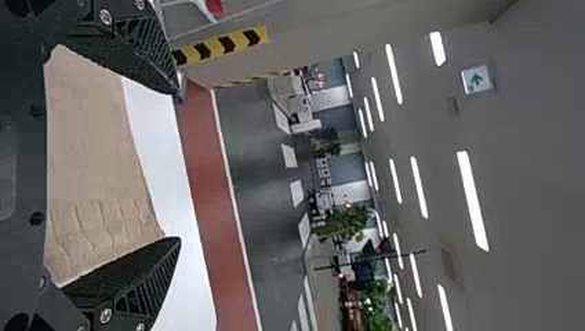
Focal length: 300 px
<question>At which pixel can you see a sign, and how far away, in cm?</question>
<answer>478,80, 277 centimeters</answer>
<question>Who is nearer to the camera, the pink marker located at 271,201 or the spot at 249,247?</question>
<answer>I can't tell, because I don't see any pink marker.</answer>
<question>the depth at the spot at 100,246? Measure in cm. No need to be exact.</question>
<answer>33 centimeters.</answer>
